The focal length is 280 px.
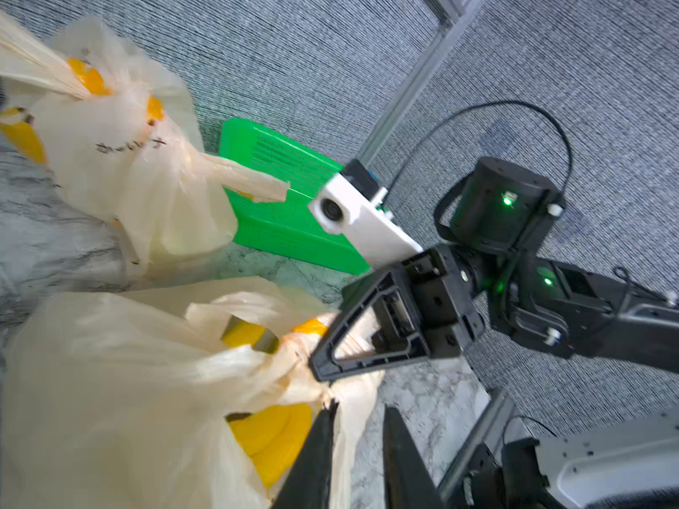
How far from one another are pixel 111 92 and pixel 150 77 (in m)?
0.045

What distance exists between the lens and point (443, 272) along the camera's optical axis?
0.179 metres

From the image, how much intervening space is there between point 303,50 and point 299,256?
0.391 m

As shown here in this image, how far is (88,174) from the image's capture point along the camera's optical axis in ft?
0.857

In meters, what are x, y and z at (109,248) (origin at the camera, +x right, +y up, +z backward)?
(-0.288, 0.006, -0.373)

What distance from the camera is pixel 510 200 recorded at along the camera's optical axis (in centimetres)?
19.5

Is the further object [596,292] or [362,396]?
[596,292]

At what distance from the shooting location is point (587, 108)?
0.538m

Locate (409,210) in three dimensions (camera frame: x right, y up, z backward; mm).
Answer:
(205, 118, -816)

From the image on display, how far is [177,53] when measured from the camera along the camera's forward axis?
1.607 feet

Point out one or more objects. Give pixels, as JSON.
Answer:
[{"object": "banana", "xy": [273, 434]}]

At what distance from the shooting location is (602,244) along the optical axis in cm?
54.0

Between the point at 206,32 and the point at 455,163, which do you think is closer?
the point at 206,32

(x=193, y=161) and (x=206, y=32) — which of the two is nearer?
(x=193, y=161)

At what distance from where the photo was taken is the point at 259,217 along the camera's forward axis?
1.389ft

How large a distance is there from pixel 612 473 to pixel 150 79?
24.29 inches

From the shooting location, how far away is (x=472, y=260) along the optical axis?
229 mm

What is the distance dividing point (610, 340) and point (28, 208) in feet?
2.000
